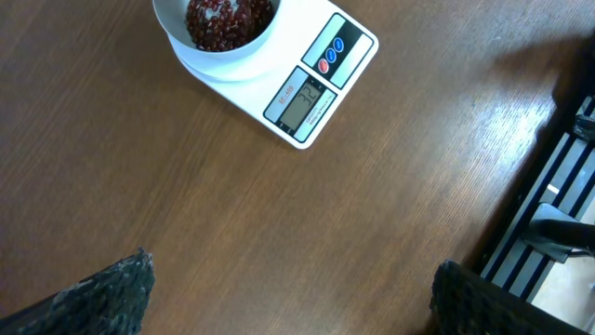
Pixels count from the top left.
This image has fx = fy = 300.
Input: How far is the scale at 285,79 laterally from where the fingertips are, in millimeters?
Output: Left by 14 mm.
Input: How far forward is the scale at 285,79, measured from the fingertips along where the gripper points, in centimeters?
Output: About 26.9 cm.
